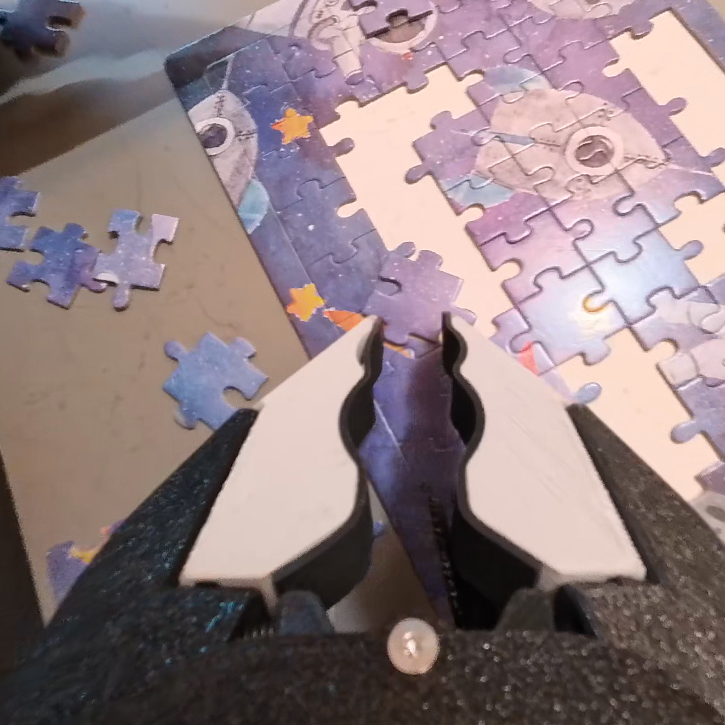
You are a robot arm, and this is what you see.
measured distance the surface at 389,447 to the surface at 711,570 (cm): 10.8
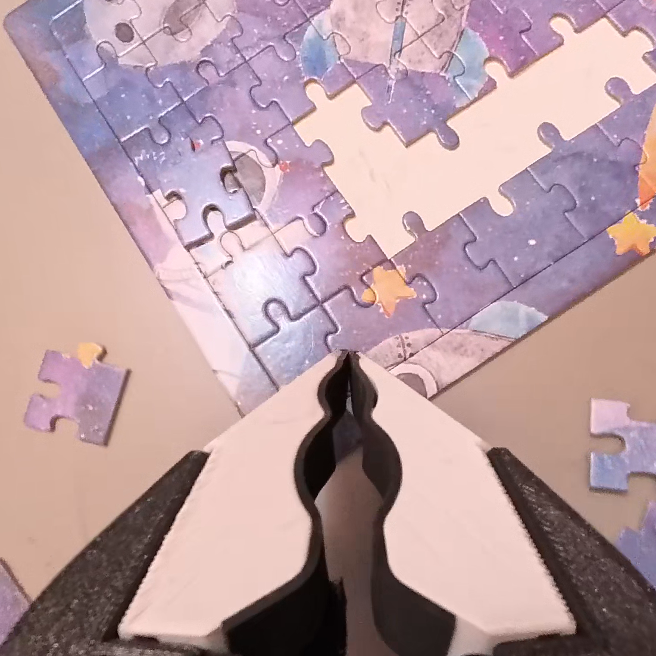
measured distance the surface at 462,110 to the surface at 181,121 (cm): 10.0
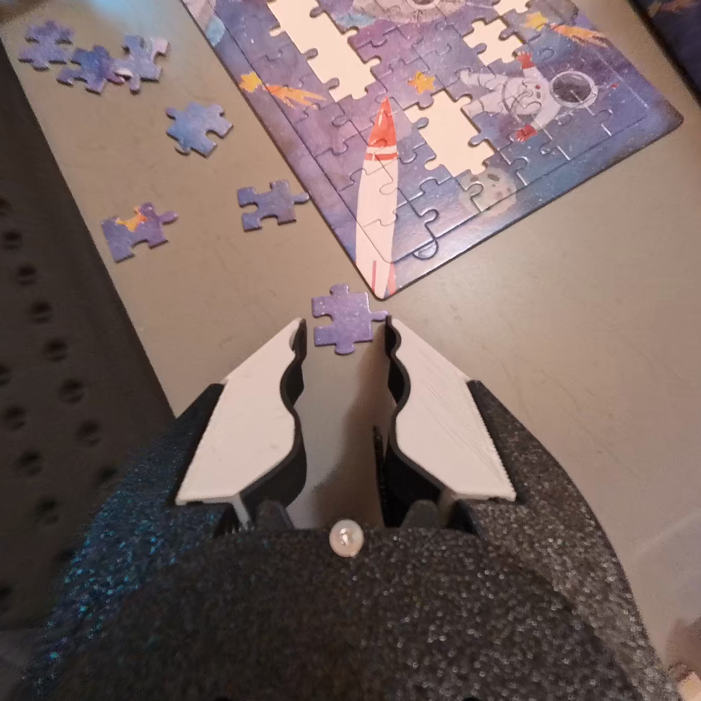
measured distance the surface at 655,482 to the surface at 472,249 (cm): 14.6
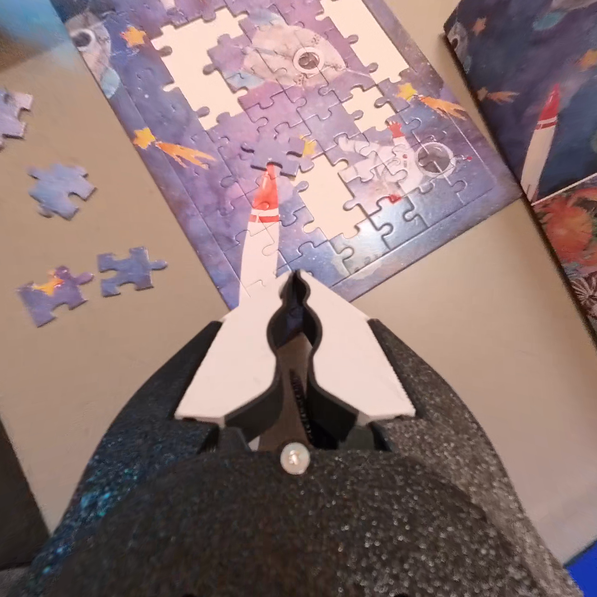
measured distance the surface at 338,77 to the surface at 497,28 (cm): 10.3
